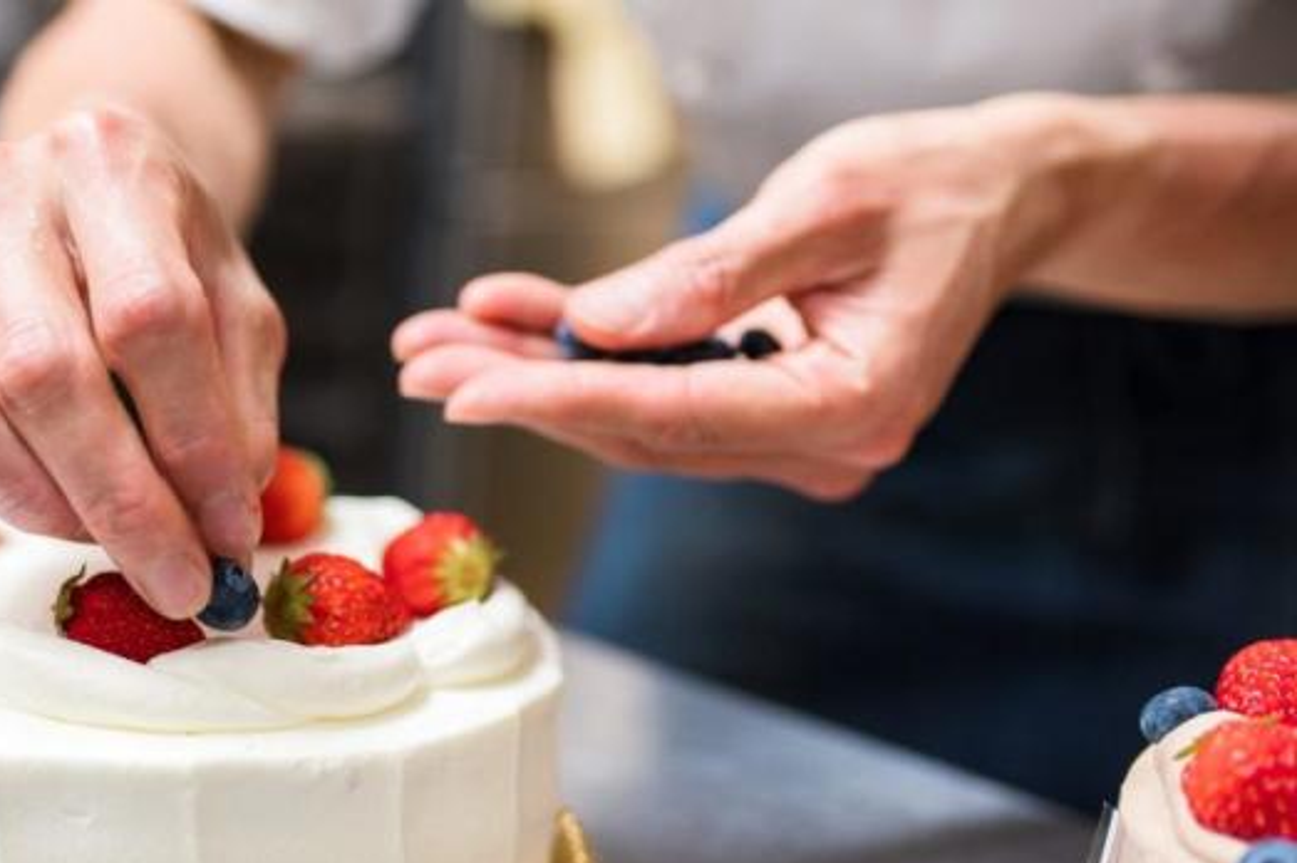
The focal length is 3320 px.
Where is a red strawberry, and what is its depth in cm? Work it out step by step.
Location: (120, 618)
Opposite edges: (58, 596), (197, 643)
Apparent size = √((197 − 58)² + (643 − 596)²) = 147 px
Actual size ≈ 3.1 cm
Distance from the camera = focal length × actual size ÷ apparent size = 3320 × 3.1 ÷ 147 = 70.0 cm
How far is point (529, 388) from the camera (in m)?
0.745
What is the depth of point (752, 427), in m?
0.766
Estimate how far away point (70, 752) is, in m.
0.677
